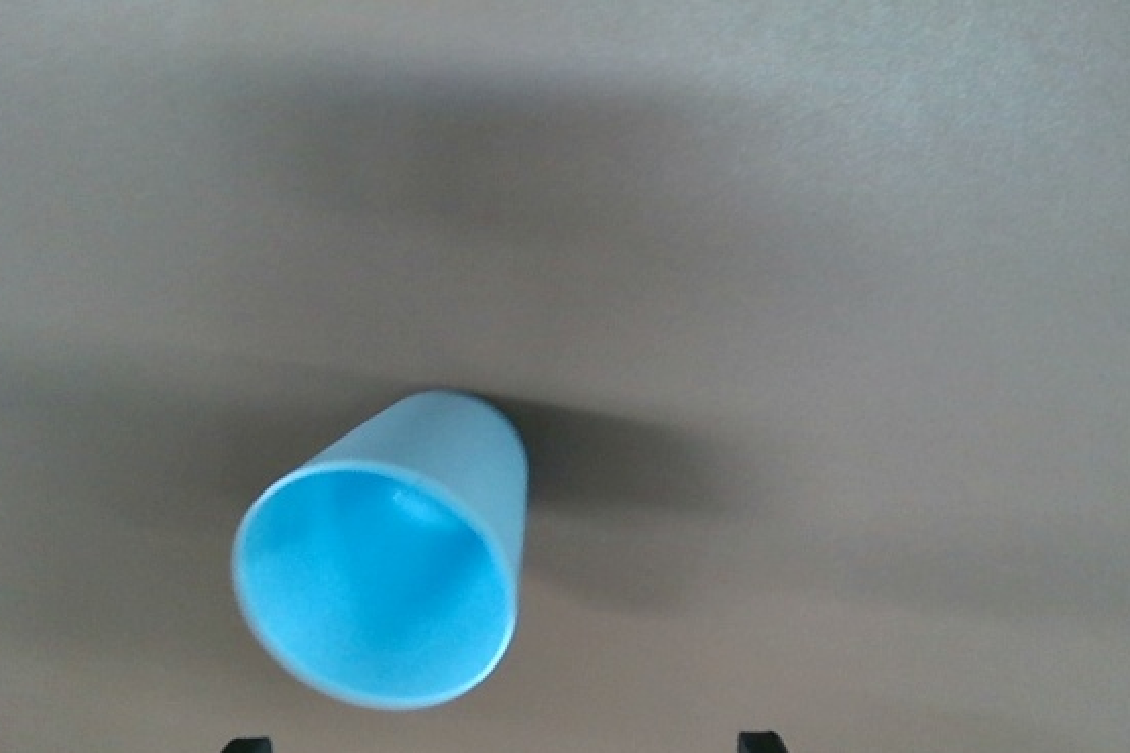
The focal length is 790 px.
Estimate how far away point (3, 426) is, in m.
0.308
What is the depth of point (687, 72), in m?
0.225
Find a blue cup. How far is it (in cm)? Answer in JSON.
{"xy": [377, 556], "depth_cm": 27.4}
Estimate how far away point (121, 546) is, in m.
0.327
